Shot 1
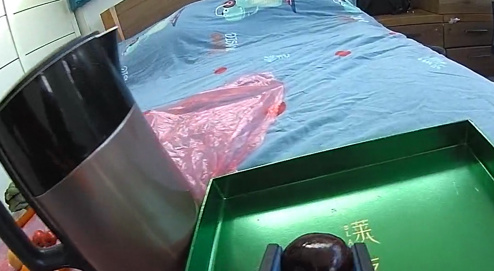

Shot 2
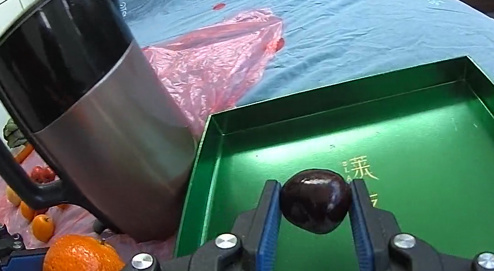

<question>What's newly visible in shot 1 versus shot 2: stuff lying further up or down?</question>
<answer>up</answer>
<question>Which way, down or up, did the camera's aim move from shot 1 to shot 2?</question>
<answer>down</answer>
